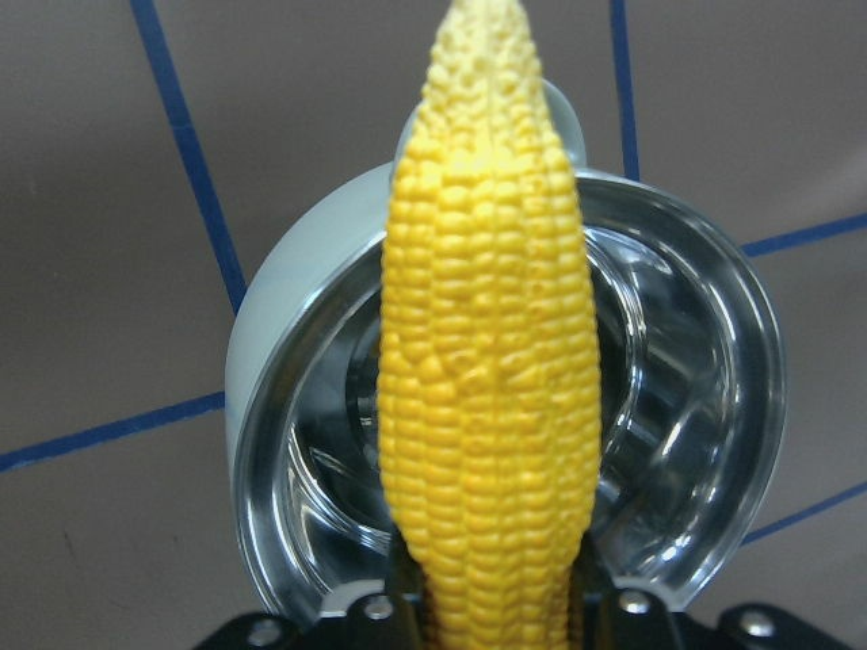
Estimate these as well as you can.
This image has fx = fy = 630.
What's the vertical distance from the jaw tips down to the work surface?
8.2 inches.

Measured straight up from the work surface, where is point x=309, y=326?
5.1 inches.

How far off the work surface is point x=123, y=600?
0.0 inches.

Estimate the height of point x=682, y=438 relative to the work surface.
3.8 inches.

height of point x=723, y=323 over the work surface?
4.7 inches.

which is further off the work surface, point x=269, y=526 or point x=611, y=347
Point x=269, y=526.

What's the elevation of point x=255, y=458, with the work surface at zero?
5.2 inches.

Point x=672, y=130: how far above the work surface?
0.0 inches.

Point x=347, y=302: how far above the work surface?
5.1 inches.

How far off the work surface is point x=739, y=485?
5.0 inches.

